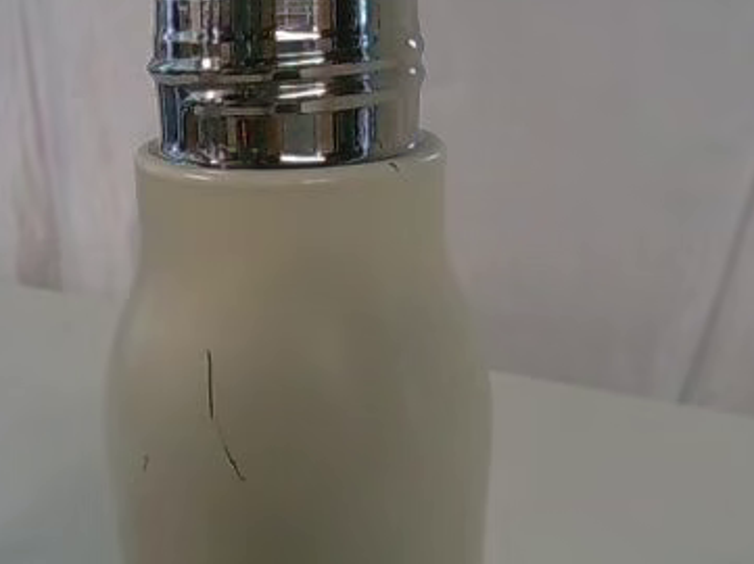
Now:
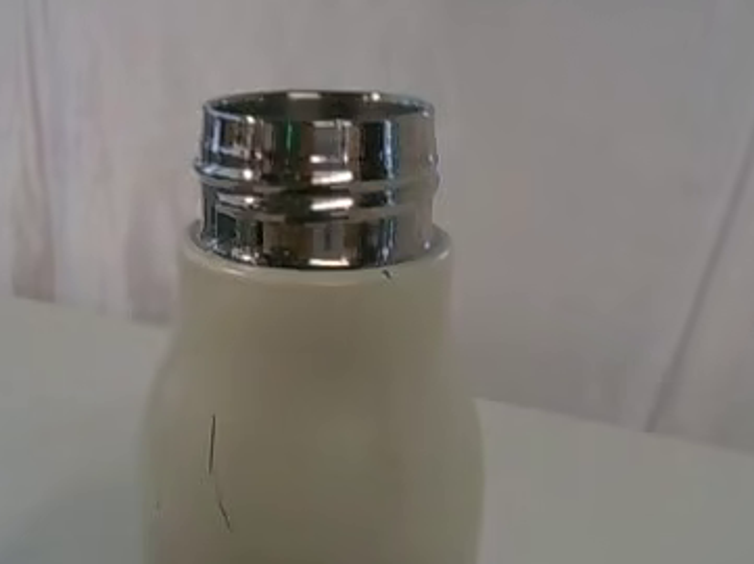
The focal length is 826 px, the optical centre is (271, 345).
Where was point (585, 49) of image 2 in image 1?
out of view
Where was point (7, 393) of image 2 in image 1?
[6, 383]
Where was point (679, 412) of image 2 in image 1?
[710, 383]
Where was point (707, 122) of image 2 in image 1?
[732, 71]
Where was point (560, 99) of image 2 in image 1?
[574, 54]
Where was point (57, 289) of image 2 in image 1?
[63, 277]
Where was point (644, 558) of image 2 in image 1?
[675, 537]
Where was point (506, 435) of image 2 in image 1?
[525, 411]
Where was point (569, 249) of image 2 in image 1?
[587, 214]
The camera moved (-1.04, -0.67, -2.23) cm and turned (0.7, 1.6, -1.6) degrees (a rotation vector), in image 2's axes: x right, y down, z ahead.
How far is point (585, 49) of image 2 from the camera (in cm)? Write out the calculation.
Same point in image 1: out of view, so can't triangulate
Depth by eye ≈ 48.1 cm
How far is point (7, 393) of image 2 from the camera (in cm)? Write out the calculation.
Same point in image 1: (6, 383)
Lens distortion: small
With the camera's turn undone = (6, 383) rotated by (-0.7, -1.6, 1.6) degrees = (-21, 386)
Disparity in x = -21 - 7 = -28 px
Pixels from centre = -21 - 271 = -292 px
Depth = (focal length * move right - pixels from centre * move ahead) / disparity = (826 * (-1.04) - (-292) * (-2.23)) / (-28) = (-859.04 - 651.16) / (-28) = -1510.2 / (-28) = 53.9 cm
